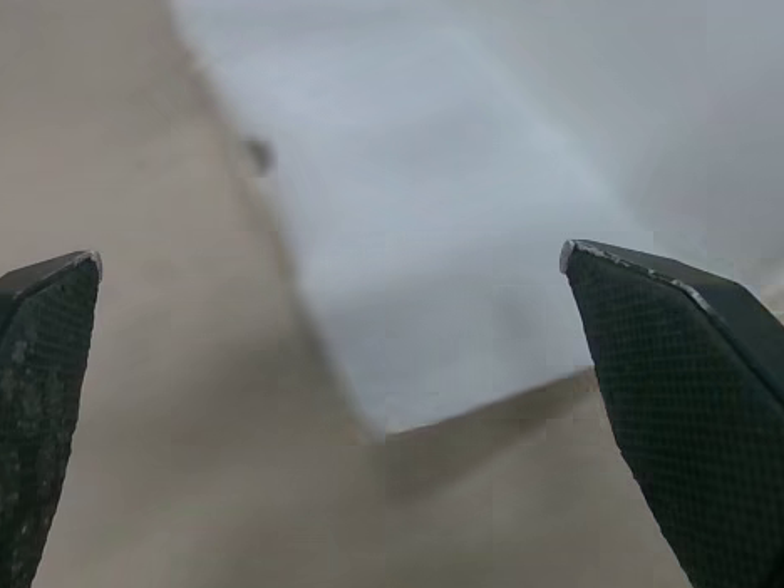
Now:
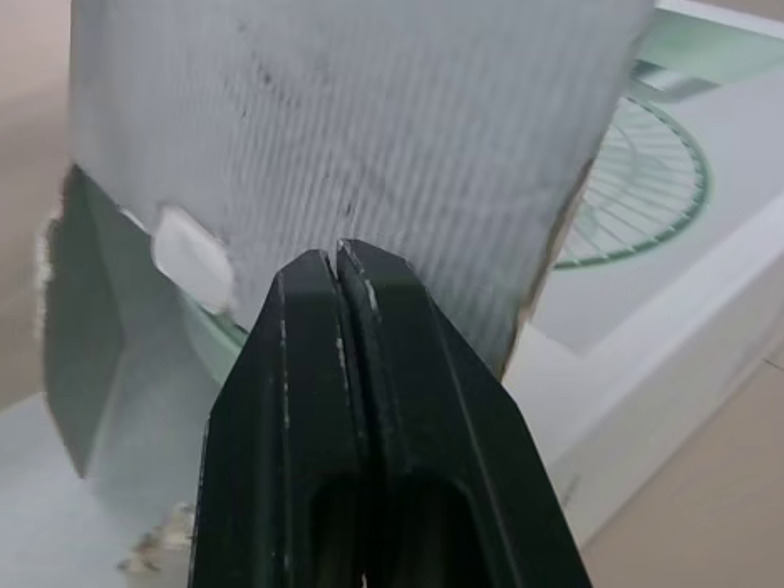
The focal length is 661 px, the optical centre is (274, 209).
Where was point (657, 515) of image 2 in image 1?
out of view
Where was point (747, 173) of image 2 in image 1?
out of view
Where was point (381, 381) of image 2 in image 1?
on the gripper
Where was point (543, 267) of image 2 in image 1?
moved
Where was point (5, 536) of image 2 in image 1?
[275, 104]
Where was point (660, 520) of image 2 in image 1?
out of view
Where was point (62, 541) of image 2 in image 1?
[333, 115]
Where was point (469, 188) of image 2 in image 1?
moved
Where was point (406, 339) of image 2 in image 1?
on the gripper
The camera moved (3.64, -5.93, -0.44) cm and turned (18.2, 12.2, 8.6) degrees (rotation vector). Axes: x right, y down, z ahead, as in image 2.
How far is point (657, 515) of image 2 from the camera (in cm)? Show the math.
Match in image 1: out of view, so can't triangulate
Depth: about 17.7 cm
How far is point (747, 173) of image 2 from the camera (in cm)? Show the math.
Match in image 1: out of view, so can't triangulate
Depth: about 16.7 cm
